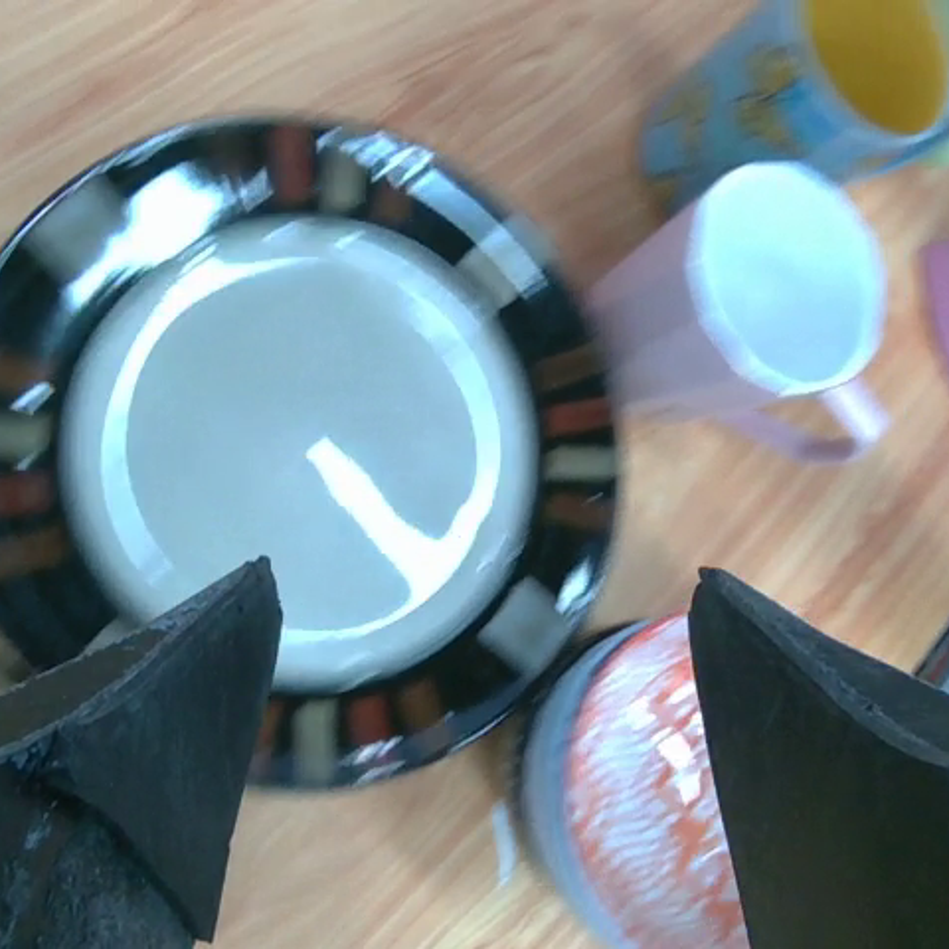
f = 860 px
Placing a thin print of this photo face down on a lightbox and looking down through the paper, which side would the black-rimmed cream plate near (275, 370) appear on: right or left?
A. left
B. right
B.
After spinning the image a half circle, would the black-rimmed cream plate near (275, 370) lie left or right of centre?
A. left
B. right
B.
